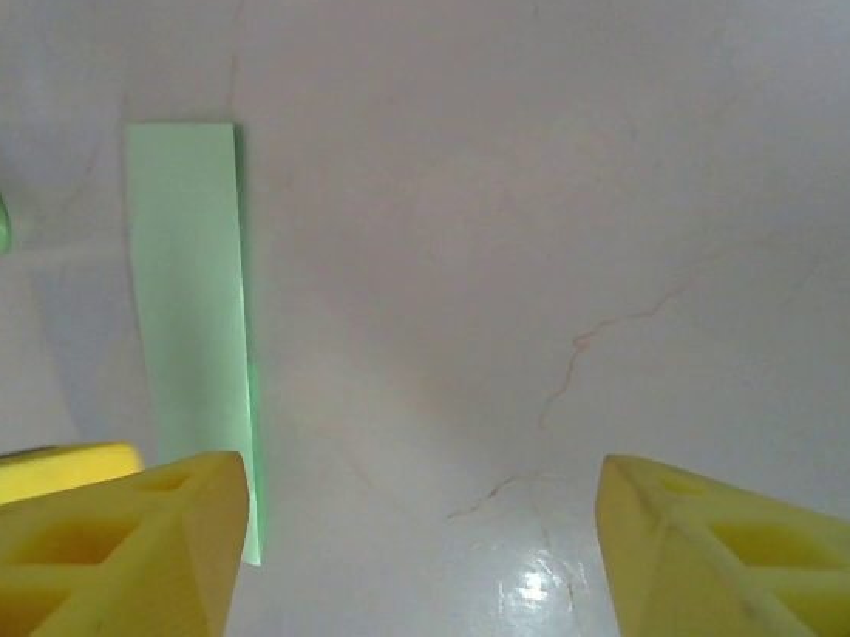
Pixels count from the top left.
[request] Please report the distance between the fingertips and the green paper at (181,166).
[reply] Approximately 0.217 m
